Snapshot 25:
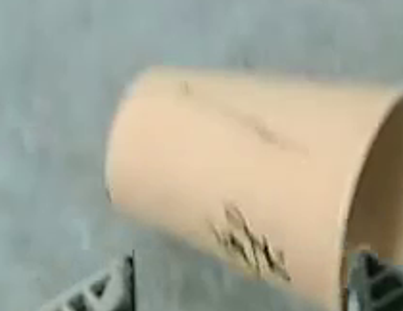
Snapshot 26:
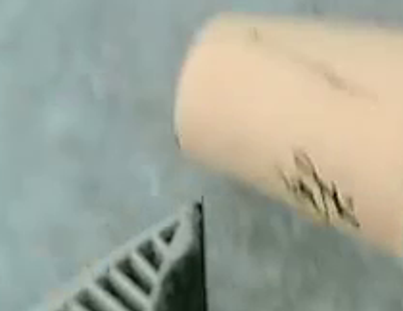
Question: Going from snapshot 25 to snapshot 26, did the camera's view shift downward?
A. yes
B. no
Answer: A. yes

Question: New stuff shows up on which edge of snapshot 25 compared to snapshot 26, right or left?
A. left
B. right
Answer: B. right

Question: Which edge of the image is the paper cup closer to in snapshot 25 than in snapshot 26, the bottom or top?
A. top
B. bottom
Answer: B. bottom

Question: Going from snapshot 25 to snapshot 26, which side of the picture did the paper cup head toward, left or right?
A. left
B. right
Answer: B. right

